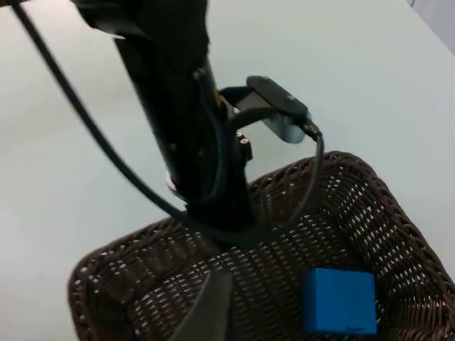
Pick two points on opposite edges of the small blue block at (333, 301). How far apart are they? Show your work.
Actual span ~ 6.7 cm
Edge pixels: (303, 301), (375, 301)
Span in the image = 375 - 303 = 72 px
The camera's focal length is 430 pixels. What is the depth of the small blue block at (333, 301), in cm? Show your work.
Depth = focal length * actual span / span in the image = 430 * 6.7 / 72 = 40.0 cm
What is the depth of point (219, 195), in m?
0.333
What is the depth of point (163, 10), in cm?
22.9
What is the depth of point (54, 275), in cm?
44.9
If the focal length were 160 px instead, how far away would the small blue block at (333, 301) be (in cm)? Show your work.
Depth = focal length * actual span / span in the image = 160 * 6.7 / 72 = 14.9 cm
